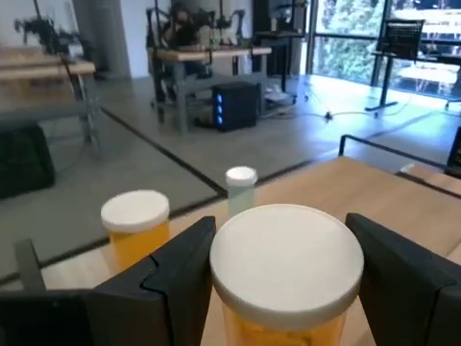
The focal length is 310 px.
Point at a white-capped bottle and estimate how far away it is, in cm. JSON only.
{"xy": [241, 176], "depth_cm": 27.5}
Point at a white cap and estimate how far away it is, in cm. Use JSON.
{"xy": [288, 258], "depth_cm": 8.9}
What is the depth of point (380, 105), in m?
4.160
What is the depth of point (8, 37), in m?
3.408
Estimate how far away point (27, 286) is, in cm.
20.7
